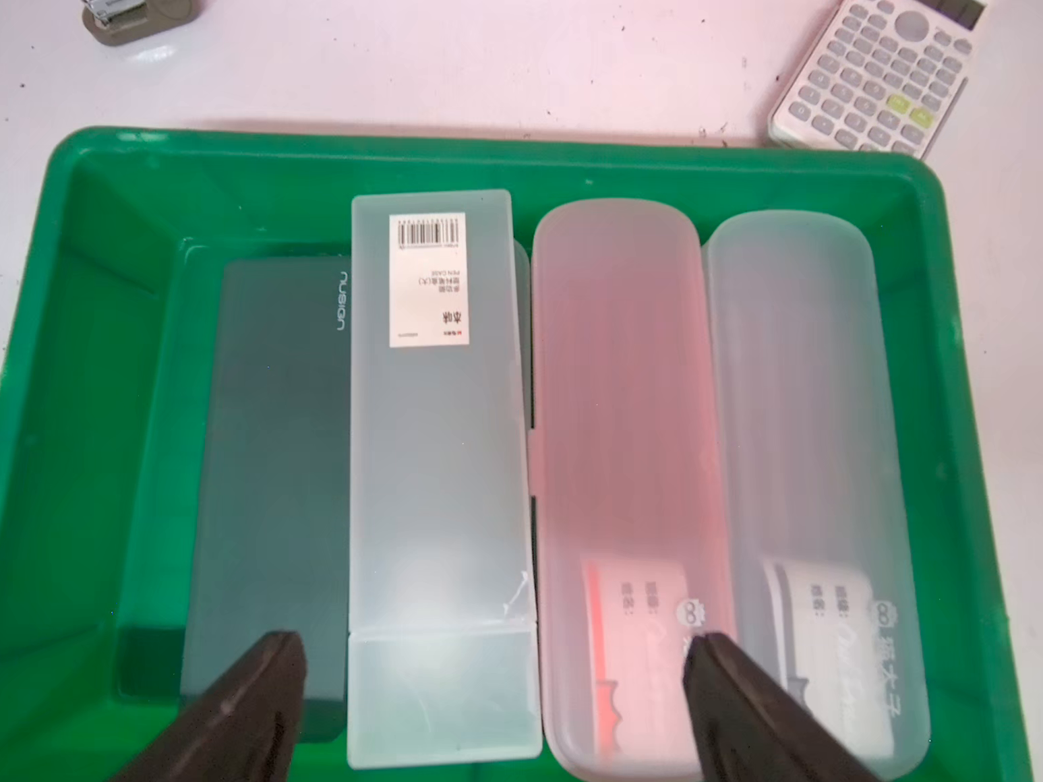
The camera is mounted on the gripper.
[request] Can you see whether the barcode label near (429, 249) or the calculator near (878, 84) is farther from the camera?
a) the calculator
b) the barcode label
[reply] a
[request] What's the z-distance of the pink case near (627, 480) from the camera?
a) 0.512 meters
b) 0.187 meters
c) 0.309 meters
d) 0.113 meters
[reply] b
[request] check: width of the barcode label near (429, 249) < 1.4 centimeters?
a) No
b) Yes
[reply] a
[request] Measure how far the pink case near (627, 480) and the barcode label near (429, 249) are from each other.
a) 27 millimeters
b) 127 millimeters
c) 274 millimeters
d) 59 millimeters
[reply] b
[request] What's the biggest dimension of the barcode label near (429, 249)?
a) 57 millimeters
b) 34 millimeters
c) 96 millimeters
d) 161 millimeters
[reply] a
